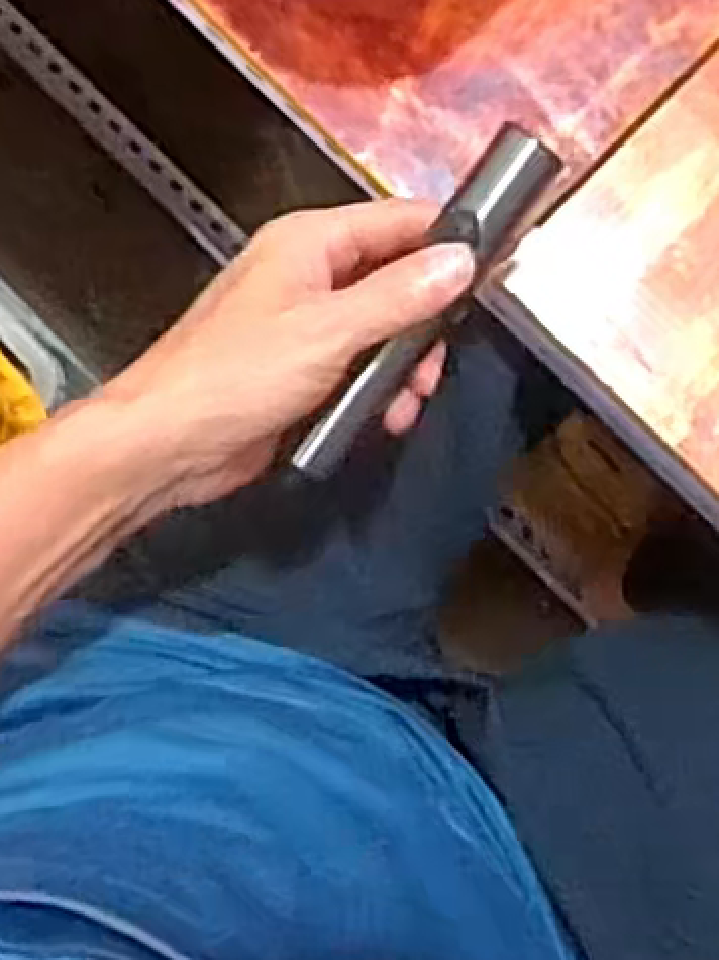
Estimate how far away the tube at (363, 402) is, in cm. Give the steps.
Opposite edges: (539, 137), (300, 478)
Actual size ≈ 14.8 cm
Apparent size = √((539 - 300)² + (478 - 137)²) = 416 px
Focal length ≈ 1240 px
Distance from the camera = focal length × actual size / apparent size = 1240 × 14.8 / 416 = 44.1 cm
